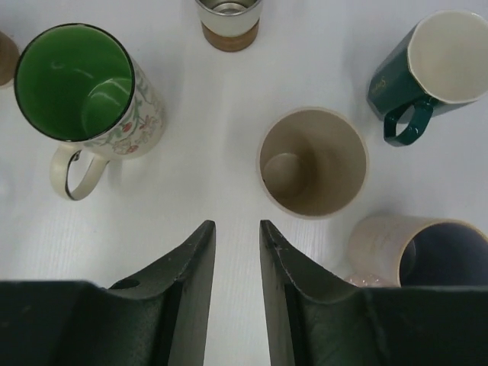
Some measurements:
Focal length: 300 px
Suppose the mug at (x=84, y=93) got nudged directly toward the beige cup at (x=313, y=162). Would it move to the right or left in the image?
Right
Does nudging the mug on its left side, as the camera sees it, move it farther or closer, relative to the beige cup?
Closer
